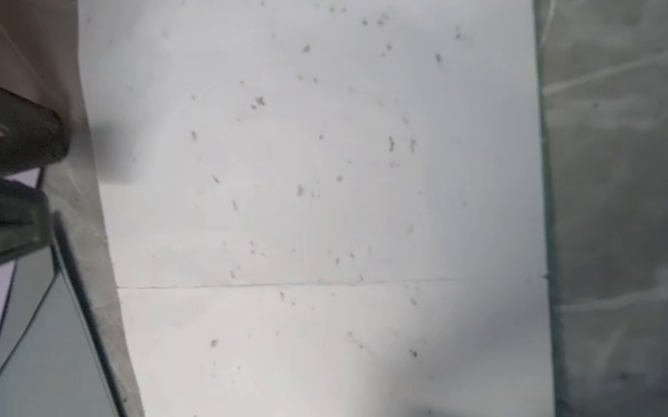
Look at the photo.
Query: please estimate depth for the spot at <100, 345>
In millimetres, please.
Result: around 165 mm
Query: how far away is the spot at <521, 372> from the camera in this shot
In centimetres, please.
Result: around 9.5 cm
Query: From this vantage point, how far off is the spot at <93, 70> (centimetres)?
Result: around 15.6 cm
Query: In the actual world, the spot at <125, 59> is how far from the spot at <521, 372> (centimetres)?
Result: around 13.2 cm
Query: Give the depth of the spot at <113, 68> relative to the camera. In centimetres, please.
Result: around 15.1 cm
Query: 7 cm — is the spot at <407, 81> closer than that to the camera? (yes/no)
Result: no
